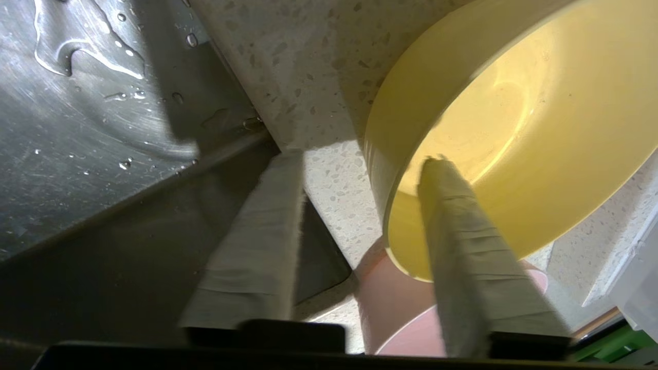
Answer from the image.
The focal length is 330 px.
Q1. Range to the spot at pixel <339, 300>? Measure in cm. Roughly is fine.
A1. Maybe 23 cm.

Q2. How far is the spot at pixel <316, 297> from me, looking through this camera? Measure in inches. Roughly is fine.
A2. Somewhere near 9 in.

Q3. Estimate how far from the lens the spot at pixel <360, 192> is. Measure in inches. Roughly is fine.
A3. 7 in from the camera.

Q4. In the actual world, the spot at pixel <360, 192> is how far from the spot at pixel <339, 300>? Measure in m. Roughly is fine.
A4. Approximately 0.10 m.

